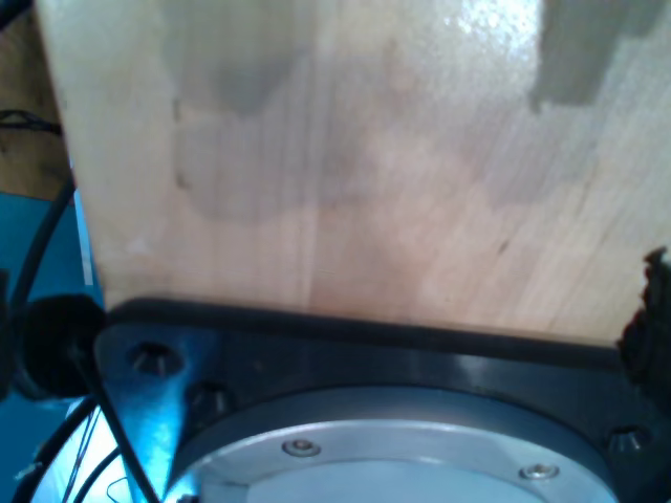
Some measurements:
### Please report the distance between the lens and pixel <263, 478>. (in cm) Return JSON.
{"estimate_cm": 14.7}

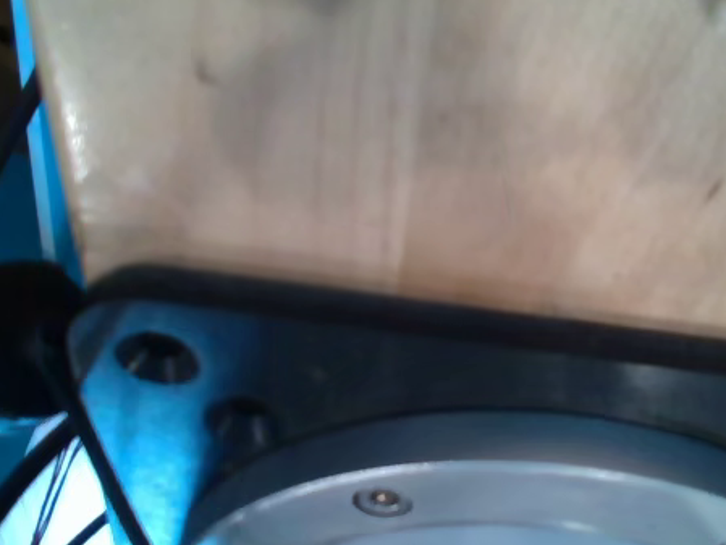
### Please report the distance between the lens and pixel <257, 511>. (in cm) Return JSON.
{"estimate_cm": 14.5}

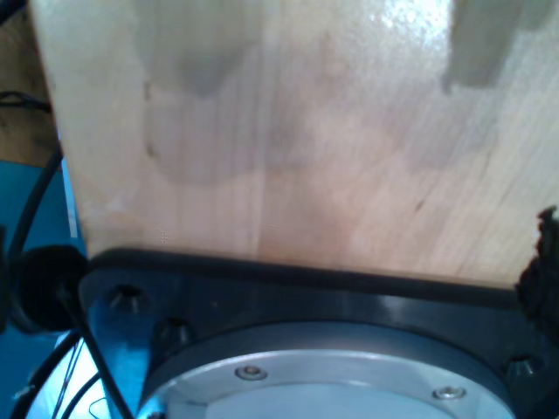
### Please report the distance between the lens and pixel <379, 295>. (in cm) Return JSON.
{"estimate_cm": 13.7}

